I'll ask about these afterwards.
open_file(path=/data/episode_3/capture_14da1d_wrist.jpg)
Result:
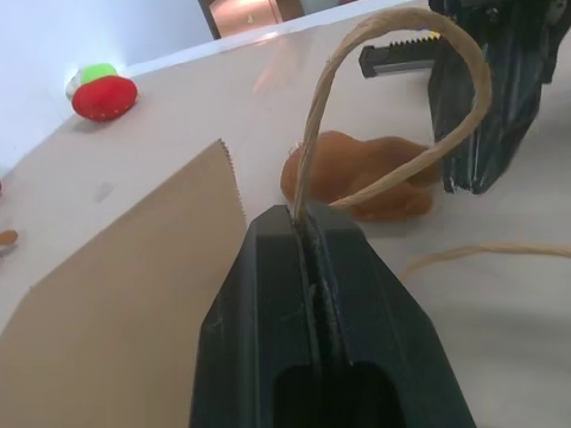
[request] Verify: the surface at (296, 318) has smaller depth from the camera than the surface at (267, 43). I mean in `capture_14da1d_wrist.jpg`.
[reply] yep
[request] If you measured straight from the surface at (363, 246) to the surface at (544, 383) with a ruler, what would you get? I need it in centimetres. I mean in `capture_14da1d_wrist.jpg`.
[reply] 15.9
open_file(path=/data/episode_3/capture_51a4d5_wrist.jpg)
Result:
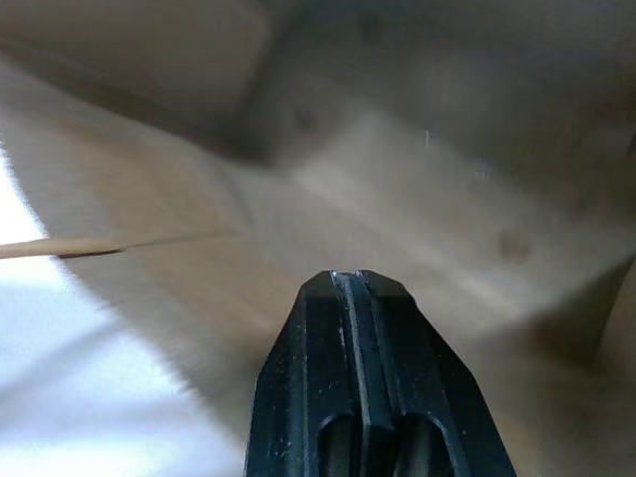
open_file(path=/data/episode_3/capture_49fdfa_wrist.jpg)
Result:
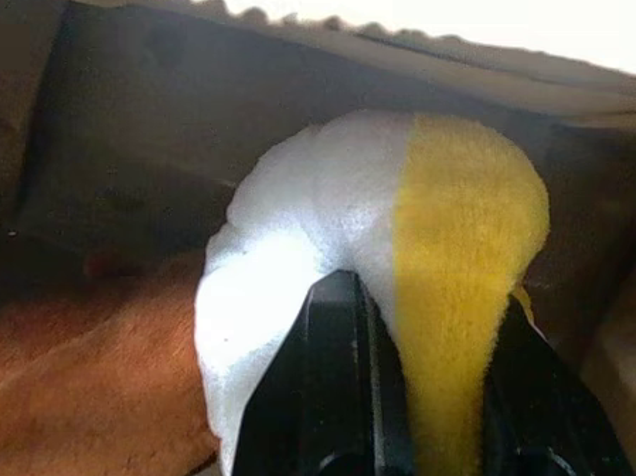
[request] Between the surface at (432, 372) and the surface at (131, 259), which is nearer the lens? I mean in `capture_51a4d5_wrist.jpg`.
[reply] surface at (432, 372)
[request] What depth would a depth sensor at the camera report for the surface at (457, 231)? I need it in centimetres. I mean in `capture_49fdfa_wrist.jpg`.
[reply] 7.1
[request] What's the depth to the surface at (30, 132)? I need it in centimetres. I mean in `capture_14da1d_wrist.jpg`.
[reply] 69.3
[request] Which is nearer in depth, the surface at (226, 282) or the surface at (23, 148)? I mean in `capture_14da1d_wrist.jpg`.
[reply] surface at (226, 282)
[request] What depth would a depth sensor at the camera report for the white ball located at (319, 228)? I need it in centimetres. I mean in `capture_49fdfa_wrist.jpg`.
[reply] 9.2
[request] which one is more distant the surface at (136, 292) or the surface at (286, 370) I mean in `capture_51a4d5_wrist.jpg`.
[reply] surface at (136, 292)
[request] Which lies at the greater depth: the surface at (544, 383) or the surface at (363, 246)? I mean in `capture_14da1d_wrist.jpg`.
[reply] surface at (544, 383)
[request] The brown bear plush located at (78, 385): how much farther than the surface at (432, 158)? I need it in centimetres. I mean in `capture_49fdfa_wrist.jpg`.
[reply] 5.2
